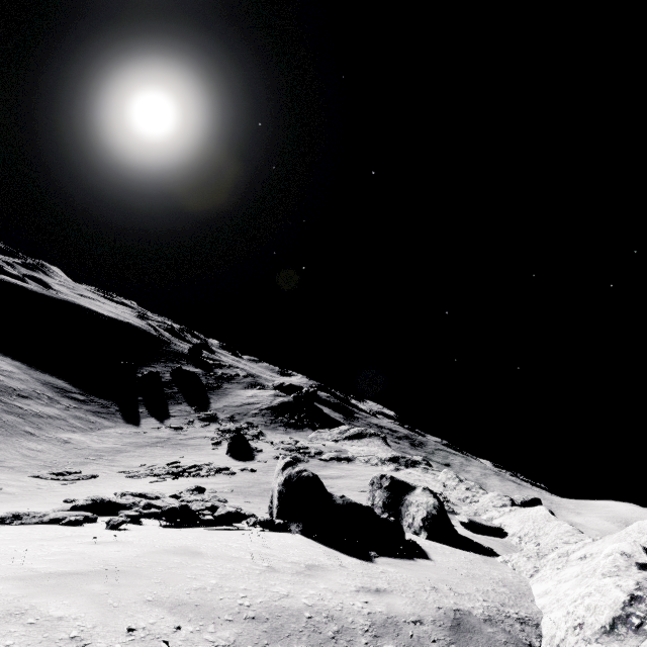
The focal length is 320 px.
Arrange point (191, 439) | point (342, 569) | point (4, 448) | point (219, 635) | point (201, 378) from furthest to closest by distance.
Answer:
point (201, 378) > point (191, 439) > point (4, 448) > point (342, 569) > point (219, 635)

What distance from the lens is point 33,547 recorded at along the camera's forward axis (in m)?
4.66

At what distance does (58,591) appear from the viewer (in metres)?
2.95

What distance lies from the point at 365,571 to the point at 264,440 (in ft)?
114

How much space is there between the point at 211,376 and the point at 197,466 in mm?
39999

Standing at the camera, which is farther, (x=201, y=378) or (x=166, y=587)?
(x=201, y=378)

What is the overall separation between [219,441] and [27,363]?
31310 mm

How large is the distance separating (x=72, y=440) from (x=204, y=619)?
35520 millimetres

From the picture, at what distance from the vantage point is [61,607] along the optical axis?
104 inches

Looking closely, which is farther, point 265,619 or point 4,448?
point 4,448

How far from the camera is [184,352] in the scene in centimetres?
7681

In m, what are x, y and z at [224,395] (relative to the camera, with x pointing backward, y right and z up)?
(-54.22, -16.52, -12.11)

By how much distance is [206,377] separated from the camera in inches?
2426

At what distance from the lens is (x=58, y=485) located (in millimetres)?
19797

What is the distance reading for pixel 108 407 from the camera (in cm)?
4112

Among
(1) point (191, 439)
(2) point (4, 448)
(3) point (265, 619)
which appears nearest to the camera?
(3) point (265, 619)

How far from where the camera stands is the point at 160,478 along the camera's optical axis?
72.4 ft

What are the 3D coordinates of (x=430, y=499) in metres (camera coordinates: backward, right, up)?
(-10.53, 3.47, -5.74)

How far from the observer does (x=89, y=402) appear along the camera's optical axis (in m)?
41.0

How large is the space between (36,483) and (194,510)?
16022 mm

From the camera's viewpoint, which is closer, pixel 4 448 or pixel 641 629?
pixel 641 629

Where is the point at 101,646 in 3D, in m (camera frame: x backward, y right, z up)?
(-2.40, -1.65, -2.39)

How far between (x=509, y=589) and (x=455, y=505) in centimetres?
1605
